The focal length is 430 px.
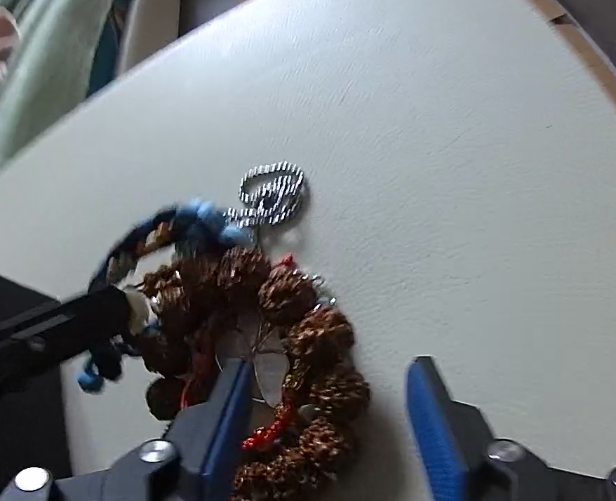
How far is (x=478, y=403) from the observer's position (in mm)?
120

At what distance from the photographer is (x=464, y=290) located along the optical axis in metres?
0.135

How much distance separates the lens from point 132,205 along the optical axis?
221mm

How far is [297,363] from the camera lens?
0.422ft

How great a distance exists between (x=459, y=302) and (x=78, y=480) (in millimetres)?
119

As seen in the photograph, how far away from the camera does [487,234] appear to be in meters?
0.137

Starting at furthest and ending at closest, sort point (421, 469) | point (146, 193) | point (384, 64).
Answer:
point (146, 193)
point (384, 64)
point (421, 469)

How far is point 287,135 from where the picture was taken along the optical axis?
192 millimetres

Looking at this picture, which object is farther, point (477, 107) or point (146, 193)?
point (146, 193)

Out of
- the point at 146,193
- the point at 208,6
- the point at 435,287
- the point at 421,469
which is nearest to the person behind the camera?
the point at 421,469

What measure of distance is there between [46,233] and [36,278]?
0.032 m

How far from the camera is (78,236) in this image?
23.4 centimetres

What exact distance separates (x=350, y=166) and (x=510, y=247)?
0.233 ft

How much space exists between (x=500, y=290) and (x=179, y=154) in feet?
0.562

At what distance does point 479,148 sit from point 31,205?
0.298 meters

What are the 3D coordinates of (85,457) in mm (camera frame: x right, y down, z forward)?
(-111, 101, 176)

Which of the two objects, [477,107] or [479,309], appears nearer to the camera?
[479,309]

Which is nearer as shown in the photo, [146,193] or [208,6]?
[146,193]

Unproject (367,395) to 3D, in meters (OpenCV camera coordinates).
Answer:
(0.019, 0.046, 0.131)

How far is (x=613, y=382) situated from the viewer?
10.2 cm

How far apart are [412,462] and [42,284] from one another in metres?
0.234

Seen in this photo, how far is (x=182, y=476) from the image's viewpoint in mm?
71

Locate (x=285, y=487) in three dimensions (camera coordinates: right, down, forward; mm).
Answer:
(-7, 71, 116)
